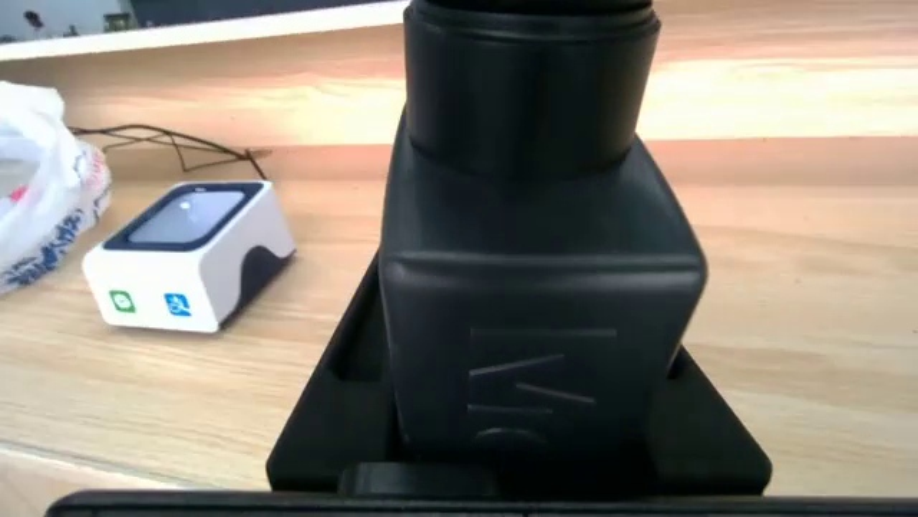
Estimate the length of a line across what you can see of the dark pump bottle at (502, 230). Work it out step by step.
True span ≈ 3.8 cm
Edge pixels: (383, 230), (690, 230)
Span in pixels = 690 − 383 = 307 px
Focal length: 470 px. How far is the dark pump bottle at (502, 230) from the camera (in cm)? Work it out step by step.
Distance from the camera = focal length × true span ÷ span in pixels = 470 × 3.8 ÷ 307 = 5.8 cm
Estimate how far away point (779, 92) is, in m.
0.472
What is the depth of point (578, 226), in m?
0.057
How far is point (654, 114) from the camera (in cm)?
51.6
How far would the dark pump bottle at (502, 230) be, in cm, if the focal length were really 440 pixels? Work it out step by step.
Distance from the camera = focal length × true span ÷ span in pixels = 440 × 3.8 ÷ 307 = 5.4 cm
